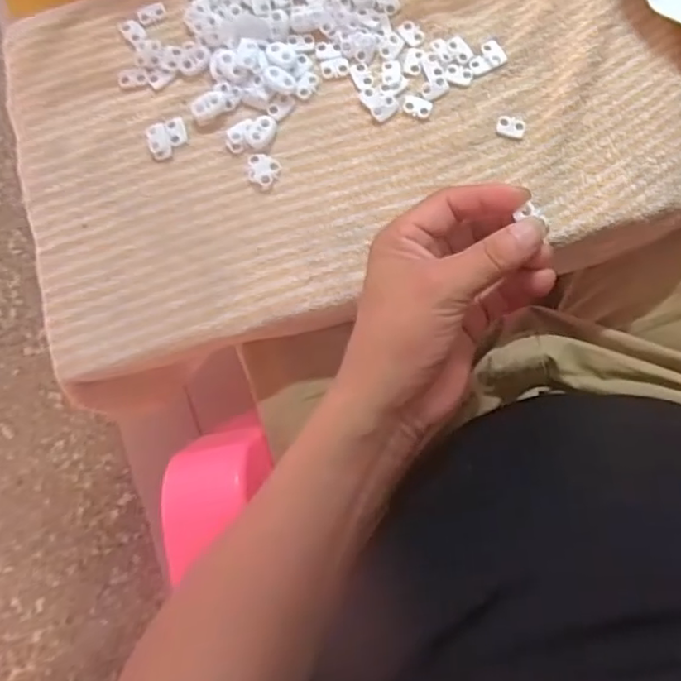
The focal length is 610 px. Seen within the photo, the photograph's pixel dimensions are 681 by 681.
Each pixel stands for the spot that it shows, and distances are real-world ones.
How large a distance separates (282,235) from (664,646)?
0.277m

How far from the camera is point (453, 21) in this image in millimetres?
363

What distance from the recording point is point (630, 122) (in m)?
0.354

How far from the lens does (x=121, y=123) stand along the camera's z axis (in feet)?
1.287

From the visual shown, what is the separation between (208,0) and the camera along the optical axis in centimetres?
38.0

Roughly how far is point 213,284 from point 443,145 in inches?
6.55

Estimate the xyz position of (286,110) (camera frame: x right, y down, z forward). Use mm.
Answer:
(-35, -151, 379)

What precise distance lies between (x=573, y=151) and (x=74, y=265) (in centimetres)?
31.8

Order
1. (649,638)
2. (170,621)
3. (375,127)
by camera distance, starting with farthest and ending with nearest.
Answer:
1. (375,127)
2. (170,621)
3. (649,638)

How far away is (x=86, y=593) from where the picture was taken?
0.918m

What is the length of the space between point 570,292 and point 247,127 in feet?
0.960

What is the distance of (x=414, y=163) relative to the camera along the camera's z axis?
37.2 cm

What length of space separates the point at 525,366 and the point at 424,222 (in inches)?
6.06

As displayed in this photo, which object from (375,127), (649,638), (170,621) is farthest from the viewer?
(375,127)

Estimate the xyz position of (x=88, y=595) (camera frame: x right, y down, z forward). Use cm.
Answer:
(-30.6, 29.6, 92.0)

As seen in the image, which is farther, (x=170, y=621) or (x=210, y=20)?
(x=210, y=20)

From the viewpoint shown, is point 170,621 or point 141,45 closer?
point 170,621

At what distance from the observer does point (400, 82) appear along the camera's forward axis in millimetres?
368

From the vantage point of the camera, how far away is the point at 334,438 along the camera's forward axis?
311 mm

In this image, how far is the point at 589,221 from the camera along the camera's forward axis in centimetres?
35.8

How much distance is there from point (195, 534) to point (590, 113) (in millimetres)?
350

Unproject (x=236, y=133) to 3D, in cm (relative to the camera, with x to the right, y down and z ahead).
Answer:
(-6.5, -13.4, 37.7)

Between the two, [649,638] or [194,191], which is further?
[194,191]
